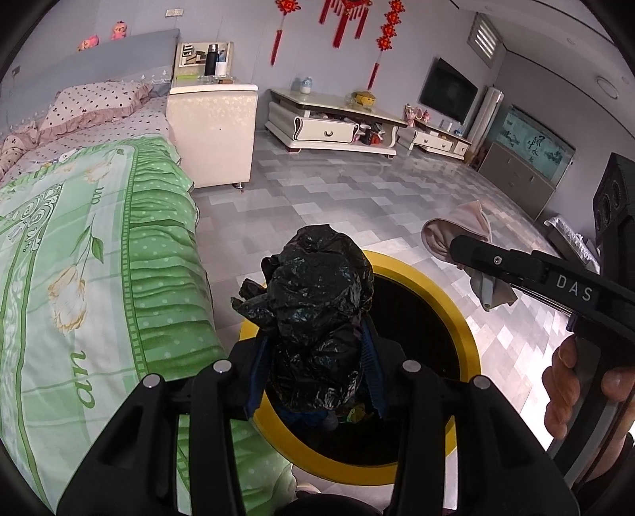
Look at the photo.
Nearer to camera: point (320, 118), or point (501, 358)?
point (501, 358)
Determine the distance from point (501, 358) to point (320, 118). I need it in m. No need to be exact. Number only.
2.1
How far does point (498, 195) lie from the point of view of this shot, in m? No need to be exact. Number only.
3.1
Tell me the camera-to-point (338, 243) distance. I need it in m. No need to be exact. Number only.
0.1
